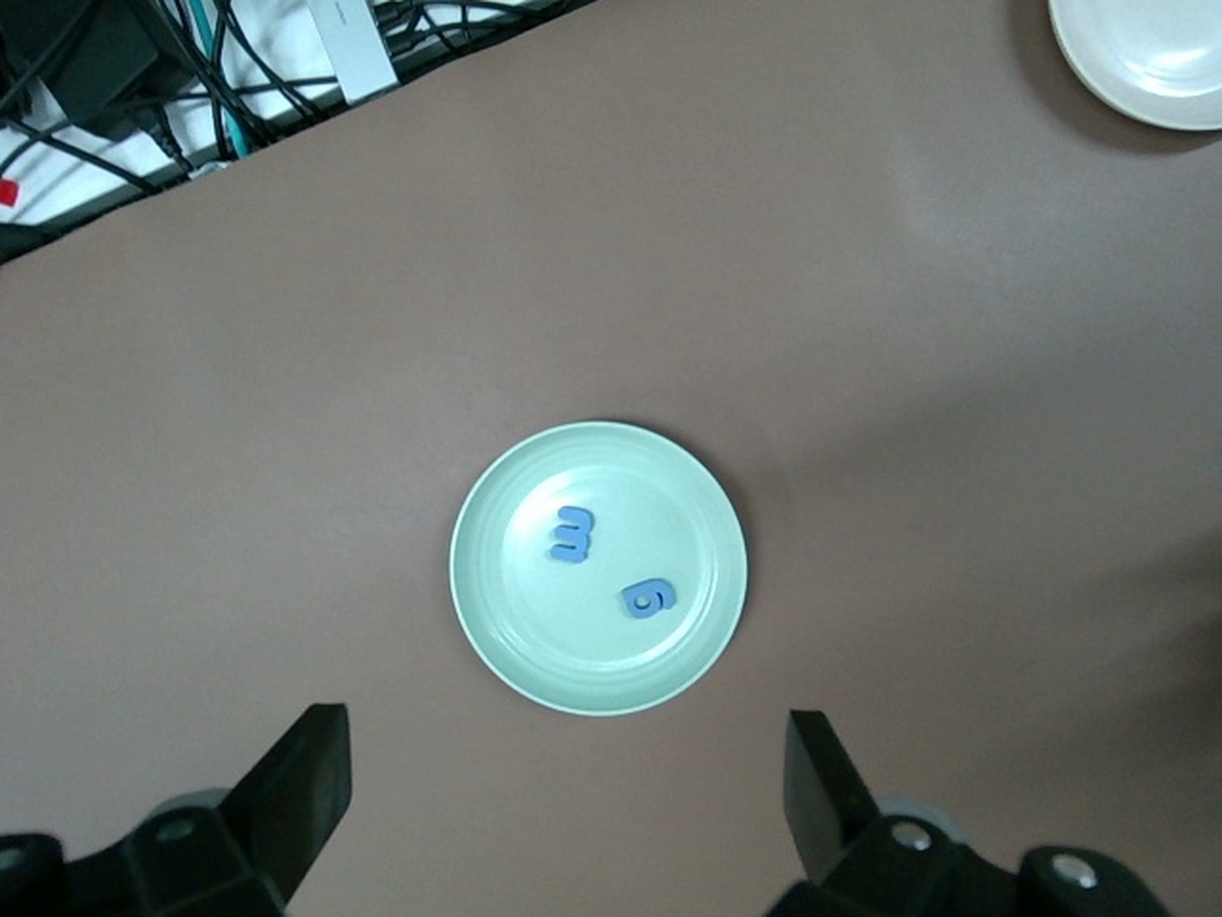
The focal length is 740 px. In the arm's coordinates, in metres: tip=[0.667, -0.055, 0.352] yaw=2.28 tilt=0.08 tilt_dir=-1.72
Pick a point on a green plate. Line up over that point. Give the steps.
Green plate: pixel (600, 553)
Going straight down, the gripper lands at: (629, 541)
Gap right in the picture ≈ -0.021 m
Gap up in the picture ≈ -0.008 m
Picture right, in the arm's axes = (cos(yaw), sin(yaw)) = (cos(2.28), sin(2.28)) = (-0.651, 0.759)
Picture up, in the arm's axes = (-sin(yaw), cos(yaw)) = (-0.759, -0.651)
Move = gap right · picture right + gap up · picture up = -0.021 · (-0.651, 0.759) + (-0.008) · (-0.759, -0.651) = (0.020, -0.011) m
Target = tip + move = (0.667, -0.055) + (0.020, -0.011) = (0.687, -0.066) m
Length of the move = √(0.020² + (-0.011)²) = 0.023 m
Lined up before moving (within 0.02 m)? 0.023 ≥ 0.02, so no
